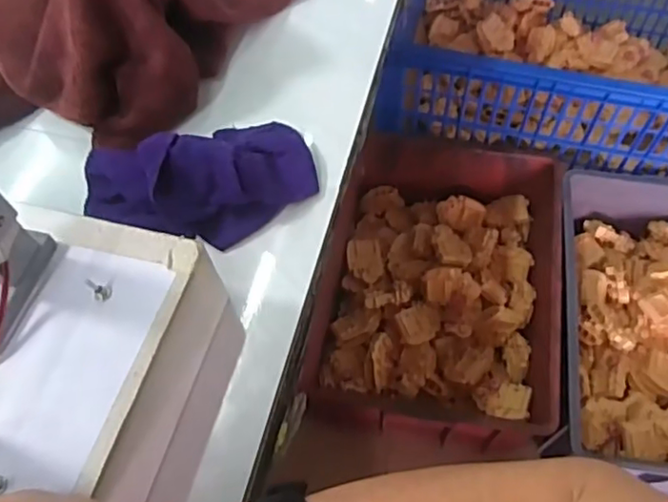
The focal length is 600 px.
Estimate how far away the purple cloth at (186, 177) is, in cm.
42.3
